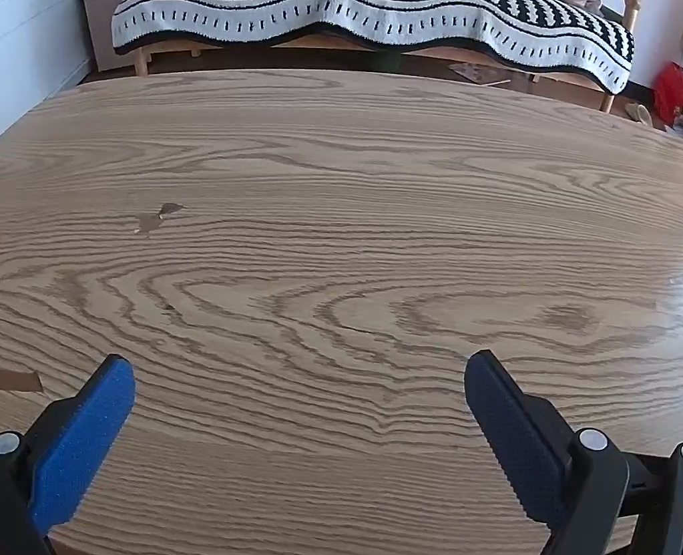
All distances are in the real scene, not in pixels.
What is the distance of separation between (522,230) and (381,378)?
7.20 inches

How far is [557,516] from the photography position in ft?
0.200

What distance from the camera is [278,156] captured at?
352 mm

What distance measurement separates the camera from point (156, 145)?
1.163 ft

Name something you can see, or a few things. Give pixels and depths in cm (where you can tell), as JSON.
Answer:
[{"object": "oval wooden table", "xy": [328, 222], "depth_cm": 30.4}, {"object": "red bag", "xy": [675, 92]}]

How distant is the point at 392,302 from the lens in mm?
264

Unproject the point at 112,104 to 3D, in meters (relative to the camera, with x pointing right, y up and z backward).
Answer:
(-0.273, 0.206, -0.405)

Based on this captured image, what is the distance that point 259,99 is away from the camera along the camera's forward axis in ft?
1.377

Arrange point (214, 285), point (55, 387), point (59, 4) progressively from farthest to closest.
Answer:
1. point (59, 4)
2. point (214, 285)
3. point (55, 387)

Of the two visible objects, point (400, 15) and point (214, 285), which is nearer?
point (214, 285)

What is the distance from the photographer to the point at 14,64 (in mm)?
861

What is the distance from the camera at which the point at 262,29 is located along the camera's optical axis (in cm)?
92.5

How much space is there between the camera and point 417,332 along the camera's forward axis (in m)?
0.251

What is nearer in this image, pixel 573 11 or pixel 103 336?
pixel 103 336

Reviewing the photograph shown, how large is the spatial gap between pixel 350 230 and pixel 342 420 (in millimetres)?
144

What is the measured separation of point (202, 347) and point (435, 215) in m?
0.203

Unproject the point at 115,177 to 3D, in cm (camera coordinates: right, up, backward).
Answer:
(-20.2, 8.7, -32.0)

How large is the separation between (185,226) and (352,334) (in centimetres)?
14.9
